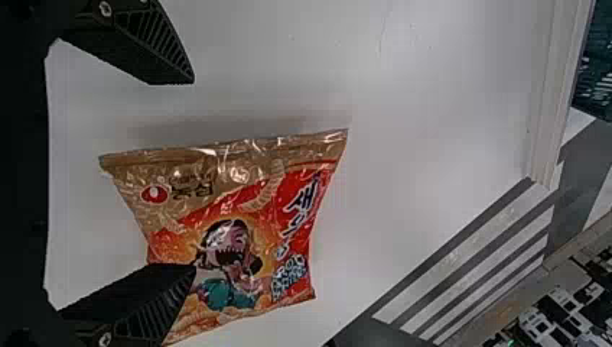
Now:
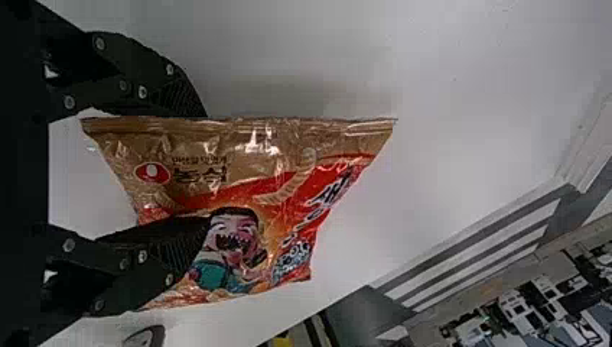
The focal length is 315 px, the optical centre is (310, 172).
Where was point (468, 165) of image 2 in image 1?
[434, 172]
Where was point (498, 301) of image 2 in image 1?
[519, 321]
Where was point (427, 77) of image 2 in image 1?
[376, 99]
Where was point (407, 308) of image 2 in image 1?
[427, 341]
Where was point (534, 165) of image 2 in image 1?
[497, 167]
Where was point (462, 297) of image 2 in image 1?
[480, 322]
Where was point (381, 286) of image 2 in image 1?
[395, 320]
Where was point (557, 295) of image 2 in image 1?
[577, 306]
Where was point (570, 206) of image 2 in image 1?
[565, 210]
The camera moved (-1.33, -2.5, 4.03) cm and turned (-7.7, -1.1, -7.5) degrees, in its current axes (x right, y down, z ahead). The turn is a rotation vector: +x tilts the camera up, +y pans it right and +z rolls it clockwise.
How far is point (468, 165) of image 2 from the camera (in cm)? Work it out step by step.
Same point in image 1: (434, 172)
Lens distortion: small
Corrected for the turn = (434, 172) rotated by (7.7, 1.1, 7.5) degrees = (443, 146)
Parallax in x = 443 − 468 = -25 px
Pixels from centre = 443 − 310 = 133 px
Depth = (focal length × move right − pixels from centre × move ahead) / parallax = (315 × (-1.33) − 133 × 4.03) / (-25) = (-418.95 − 535.99) / (-25) = -954.94 / (-25) = 38.2 cm
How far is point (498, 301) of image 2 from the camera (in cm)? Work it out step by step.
Same point in image 1: (519, 321)
Lens distortion: small
Corrected for the turn = (519, 321) rotated by (7.7, 1.1, 7.5) degrees = (498, 298)
Parallax in y = 298 − 301 = -3 px, too small to triangulate
Depth by eye ≈ 773.0 cm
